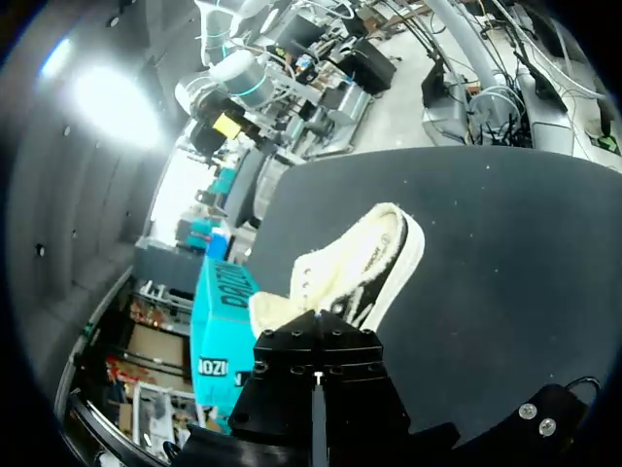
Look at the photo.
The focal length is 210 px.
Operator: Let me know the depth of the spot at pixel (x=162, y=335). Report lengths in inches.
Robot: 110.3 inches
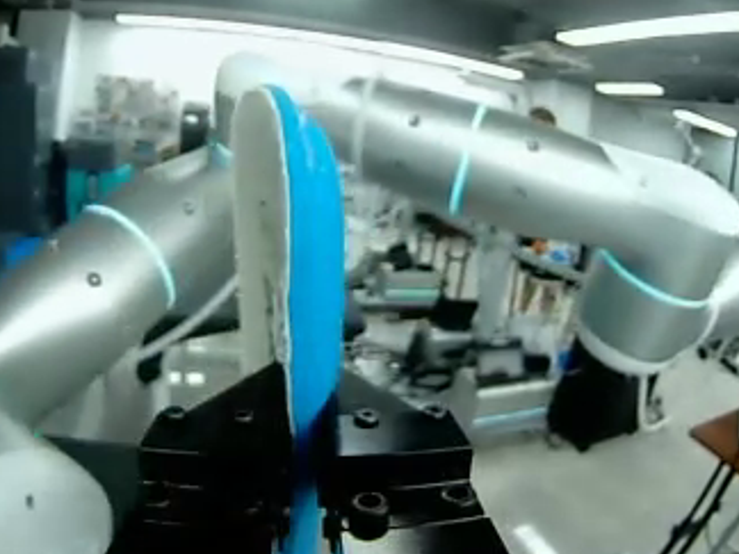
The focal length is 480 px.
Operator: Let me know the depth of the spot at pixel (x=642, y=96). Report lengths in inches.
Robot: 226.7 inches
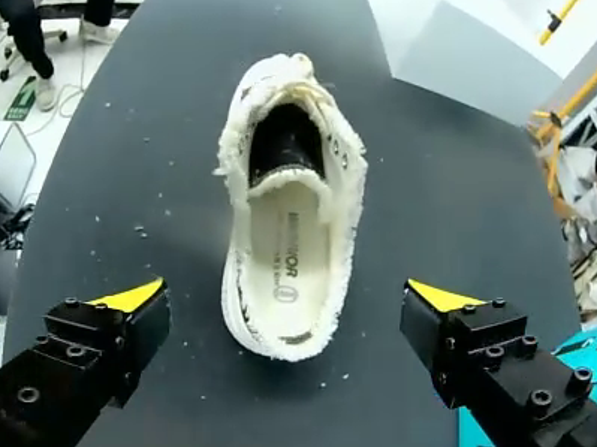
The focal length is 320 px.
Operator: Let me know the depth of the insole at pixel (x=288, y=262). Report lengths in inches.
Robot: 9.0 inches
